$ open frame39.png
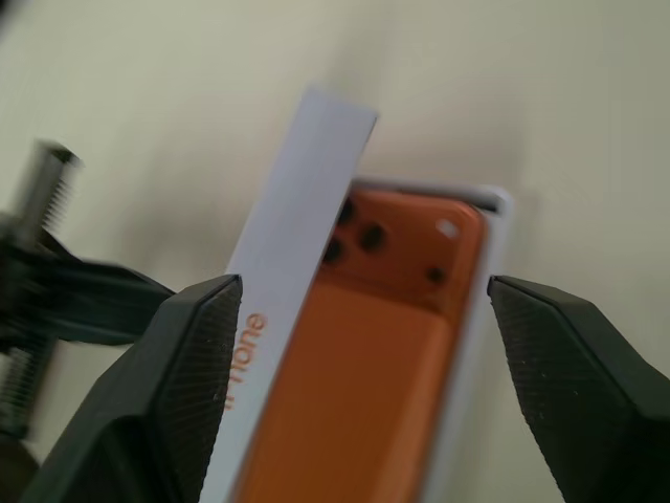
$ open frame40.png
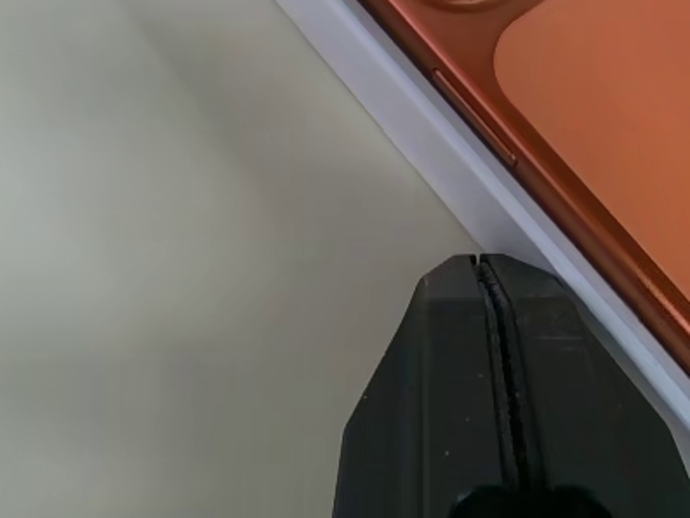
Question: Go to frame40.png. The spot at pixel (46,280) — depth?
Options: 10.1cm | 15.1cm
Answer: 10.1cm

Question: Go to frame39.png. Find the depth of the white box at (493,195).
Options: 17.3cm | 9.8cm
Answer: 17.3cm

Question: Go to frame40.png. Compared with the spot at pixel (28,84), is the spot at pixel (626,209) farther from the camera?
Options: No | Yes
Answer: No

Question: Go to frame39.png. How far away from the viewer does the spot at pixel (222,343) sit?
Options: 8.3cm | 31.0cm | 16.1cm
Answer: 8.3cm

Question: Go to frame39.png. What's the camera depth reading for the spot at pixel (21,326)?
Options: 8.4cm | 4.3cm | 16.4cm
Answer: 16.4cm

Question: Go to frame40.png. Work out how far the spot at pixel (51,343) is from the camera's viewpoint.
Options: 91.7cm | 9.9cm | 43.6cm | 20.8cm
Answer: 9.9cm

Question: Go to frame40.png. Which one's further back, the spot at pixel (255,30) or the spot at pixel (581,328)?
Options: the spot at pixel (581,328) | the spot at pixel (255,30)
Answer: the spot at pixel (255,30)

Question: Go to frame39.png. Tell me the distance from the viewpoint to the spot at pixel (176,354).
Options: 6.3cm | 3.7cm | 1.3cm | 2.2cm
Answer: 6.3cm

